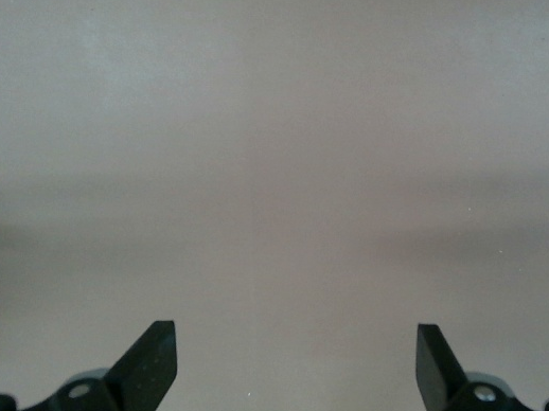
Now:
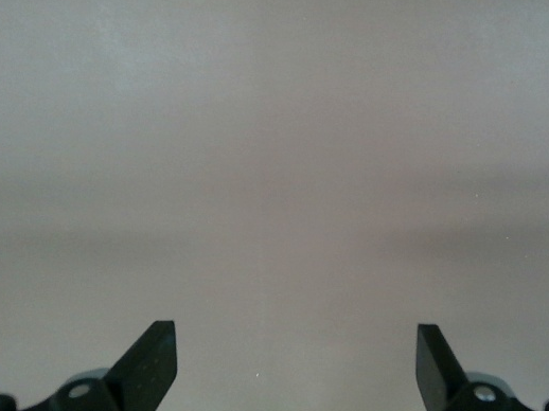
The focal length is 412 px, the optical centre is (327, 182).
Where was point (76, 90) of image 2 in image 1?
[62, 107]
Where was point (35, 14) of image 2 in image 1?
[19, 30]
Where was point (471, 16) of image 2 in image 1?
[461, 29]
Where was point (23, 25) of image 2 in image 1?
[7, 42]
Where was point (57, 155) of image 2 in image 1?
[43, 172]
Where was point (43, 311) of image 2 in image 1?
[29, 332]
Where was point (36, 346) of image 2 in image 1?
[21, 368]
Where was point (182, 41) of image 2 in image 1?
[170, 57]
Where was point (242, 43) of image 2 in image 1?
[230, 59]
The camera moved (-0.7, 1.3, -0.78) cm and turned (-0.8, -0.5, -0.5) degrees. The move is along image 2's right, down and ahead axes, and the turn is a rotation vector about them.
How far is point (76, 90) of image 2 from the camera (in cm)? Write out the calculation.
Match in image 1: (62, 107)
Lens distortion: small
Without the rotation = (62, 107) rotated by (0.8, 0.5, 0.5) degrees = (67, 99)
Shift in x = 67 - 76 = -9 px, too small to triangulate
Estimated depth ≈ 53.8 cm
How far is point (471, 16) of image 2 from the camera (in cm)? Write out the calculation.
Match in image 1: (461, 29)
Lens distortion: small
Without the rotation = (461, 29) rotated by (0.8, 0.5, 0.5) degrees = (467, 23)
Shift in y = 23 - 16 = 7 px, too small to triangulate
Estimated depth ≈ 52.1 cm
